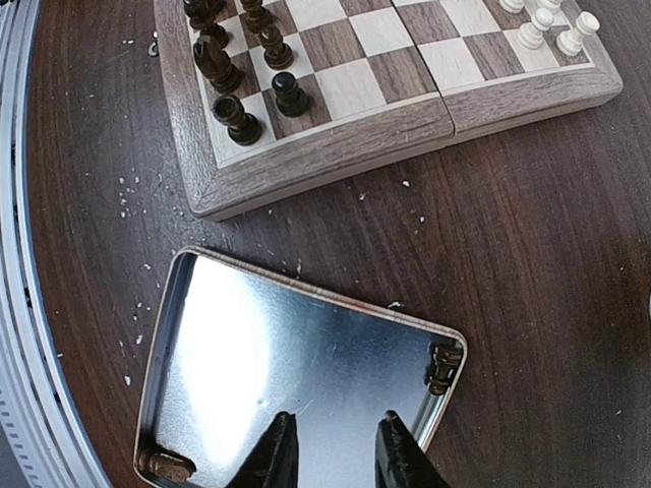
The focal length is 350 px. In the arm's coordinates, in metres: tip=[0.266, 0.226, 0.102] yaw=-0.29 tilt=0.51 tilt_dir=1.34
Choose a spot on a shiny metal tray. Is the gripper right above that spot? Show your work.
Shiny metal tray: at (254, 345)
Going straight down, the gripper lands at: (341, 357)
Gap right in the picture ≈ -0.048 m
Gap up in the picture ≈ 0.007 m
Picture right, in the arm's axes = (cos(yaw), sin(yaw)) = (cos(-0.29), sin(-0.29)) = (0.958, -0.286)
Picture up, in the arm's axes = (-sin(yaw), cos(yaw)) = (0.286, 0.958)
Move = gap right × picture right + gap up × picture up = -0.048 × (0.958, -0.286) + 0.007 × (0.286, 0.958) = (-0.044, 0.020) m
Goal = tip + move = (0.266, 0.226) + (-0.044, 0.020) = (0.222, 0.246) m
Distance to move = √((-0.044)² + 0.020²) = 0.048 m
Lined up (within 0.02 m)? 0.048 ≥ 0.02, so no
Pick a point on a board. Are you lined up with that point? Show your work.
Board: at (405, 78)
Going straight down, the gripper lands at: (341, 357)
Gap right in the picture ≈ 0.038 m
Gap up in the picture ≈ 0.146 m
Picture right, in the arm's axes = (cos(yaw), sin(yaw)) = (cos(-0.29), sin(-0.29)) = (0.958, -0.286)
Picture up, in the arm's axes = (-sin(yaw), cos(yaw)) = (0.286, 0.958)
Move = gap right × picture right + gap up × picture up = 0.038 × (0.958, -0.286) + 0.146 × (0.286, 0.958) = (0.078, 0.129) m
Goal = tip + move = (0.266, 0.226) + (0.078, 0.129) = (0.344, 0.355) m
Distance to move = √(0.078² + 0.129²) = 0.151 m
Lined up (within 0.02 m)? 0.151 ≥ 0.02, so no
